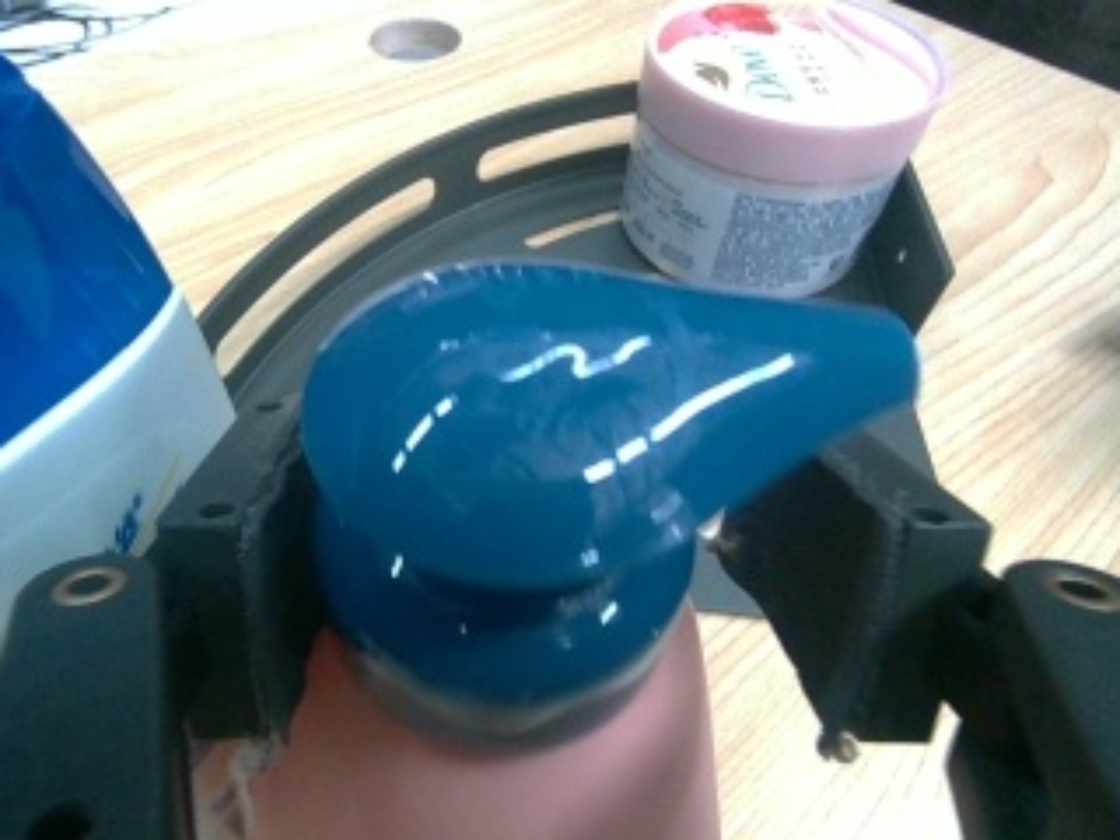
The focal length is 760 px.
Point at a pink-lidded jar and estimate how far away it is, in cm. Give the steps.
Pixel: (792, 89)
Endpoints: (637, 123), (904, 161)
Size in pixels = √((904 − 637)² + (161 − 123)²) = 270 px
Real size ≈ 8.5 cm
Distance from the camera = focal length × real size ÷ size in pixels = 760 × 8.5 ÷ 270 = 23.9 cm
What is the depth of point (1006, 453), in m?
0.236
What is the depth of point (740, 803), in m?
0.173
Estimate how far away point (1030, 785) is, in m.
0.062
